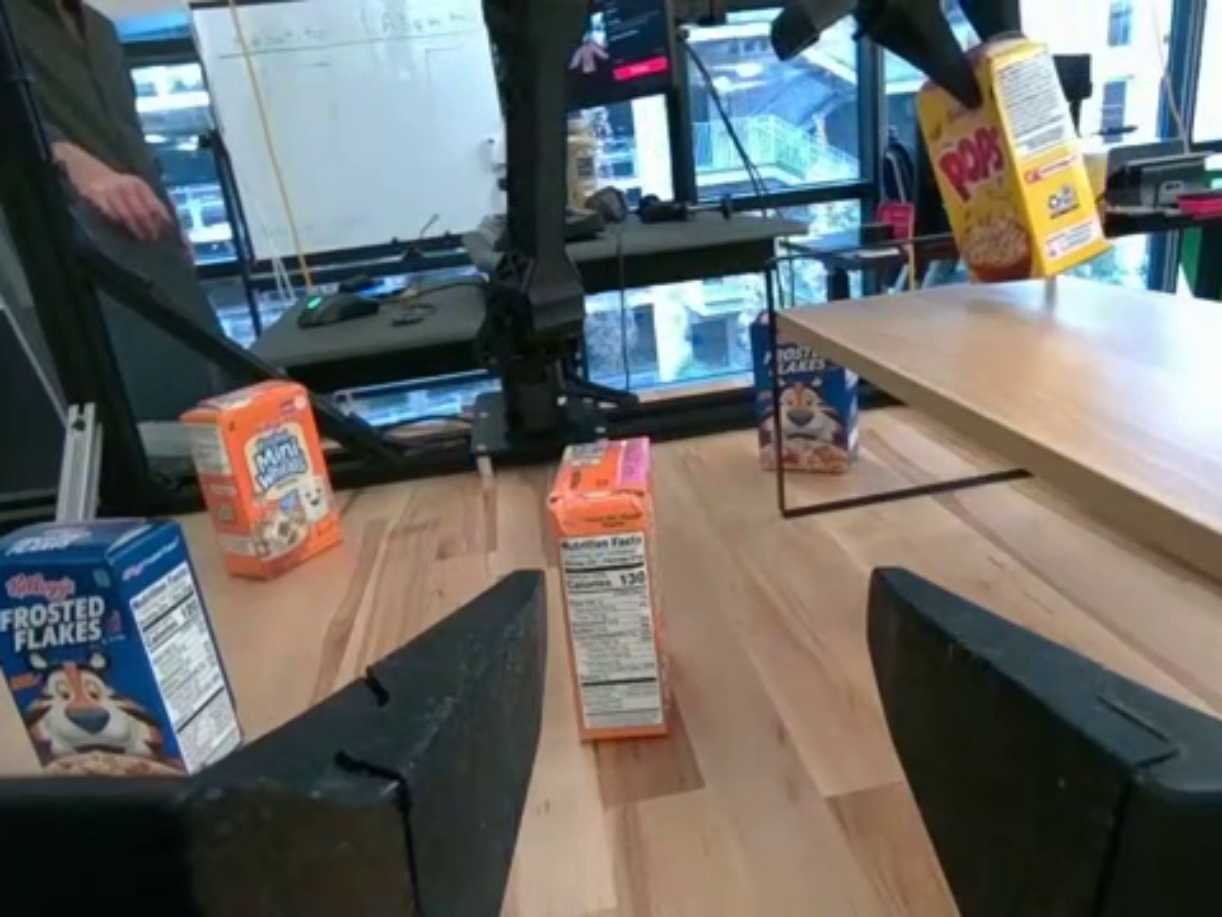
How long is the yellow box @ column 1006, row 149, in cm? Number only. 12.9
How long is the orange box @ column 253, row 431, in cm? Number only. 12.8
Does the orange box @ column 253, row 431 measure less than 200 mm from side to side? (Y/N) Y.
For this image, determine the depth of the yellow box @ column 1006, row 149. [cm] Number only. 44.9
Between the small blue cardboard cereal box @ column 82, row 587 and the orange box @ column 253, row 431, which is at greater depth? orange box
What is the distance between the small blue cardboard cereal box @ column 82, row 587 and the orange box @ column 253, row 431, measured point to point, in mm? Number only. 239
